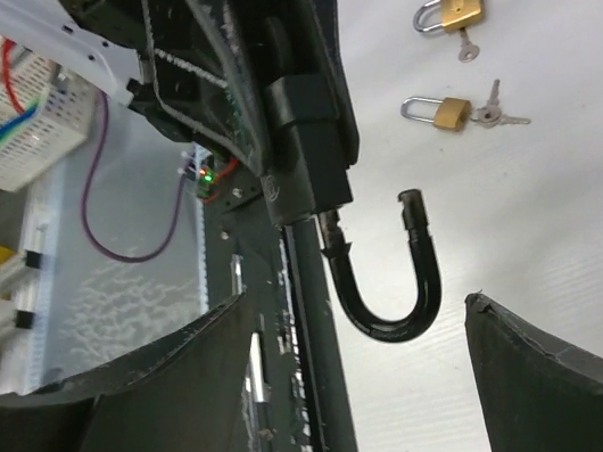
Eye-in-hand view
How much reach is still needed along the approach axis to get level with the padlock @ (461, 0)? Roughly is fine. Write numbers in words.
Fifteen inches.
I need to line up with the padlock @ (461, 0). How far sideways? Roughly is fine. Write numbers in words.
Right: four inches.
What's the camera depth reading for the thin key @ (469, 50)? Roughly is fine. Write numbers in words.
Seventeen inches.
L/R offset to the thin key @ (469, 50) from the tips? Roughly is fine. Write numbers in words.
Right: four inches.
